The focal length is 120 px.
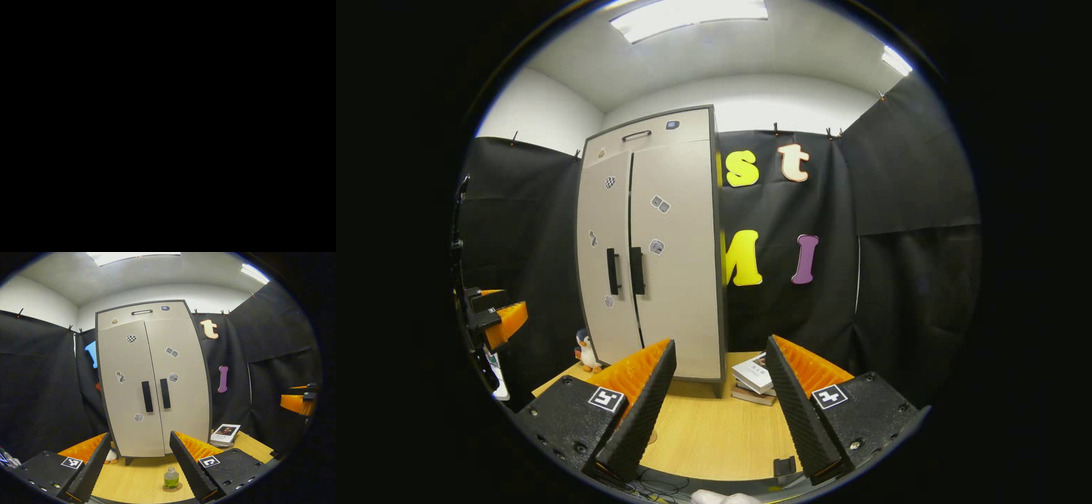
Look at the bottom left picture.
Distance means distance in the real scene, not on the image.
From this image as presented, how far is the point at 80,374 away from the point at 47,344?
0.52 metres

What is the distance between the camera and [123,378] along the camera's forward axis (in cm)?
49.9

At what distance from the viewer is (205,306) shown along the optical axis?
4.578 ft

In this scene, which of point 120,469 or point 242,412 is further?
point 242,412

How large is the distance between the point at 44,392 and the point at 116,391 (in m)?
0.68

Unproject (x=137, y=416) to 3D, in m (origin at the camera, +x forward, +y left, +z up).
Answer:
(0.504, 0.132, -0.193)

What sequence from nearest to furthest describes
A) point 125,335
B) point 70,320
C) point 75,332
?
point 125,335
point 75,332
point 70,320

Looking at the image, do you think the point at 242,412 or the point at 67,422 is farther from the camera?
the point at 242,412

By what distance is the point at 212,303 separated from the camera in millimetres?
1411

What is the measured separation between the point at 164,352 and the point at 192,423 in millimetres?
383

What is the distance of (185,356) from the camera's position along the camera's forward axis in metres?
0.52

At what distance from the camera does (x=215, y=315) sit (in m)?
1.11

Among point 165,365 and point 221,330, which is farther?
point 221,330

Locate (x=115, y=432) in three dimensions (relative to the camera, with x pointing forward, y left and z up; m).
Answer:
(0.513, 0.251, -0.310)

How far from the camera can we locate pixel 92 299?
1305 mm

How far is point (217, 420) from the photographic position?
109.3cm

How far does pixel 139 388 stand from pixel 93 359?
0.87 m

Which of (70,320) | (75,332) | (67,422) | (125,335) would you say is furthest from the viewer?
(70,320)

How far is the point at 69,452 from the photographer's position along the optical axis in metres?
0.06

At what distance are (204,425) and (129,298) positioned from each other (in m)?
1.94

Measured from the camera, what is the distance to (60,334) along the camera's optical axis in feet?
2.40

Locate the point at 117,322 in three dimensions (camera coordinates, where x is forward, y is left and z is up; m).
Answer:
(0.521, 0.242, 0.329)

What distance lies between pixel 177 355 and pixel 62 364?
100.8cm
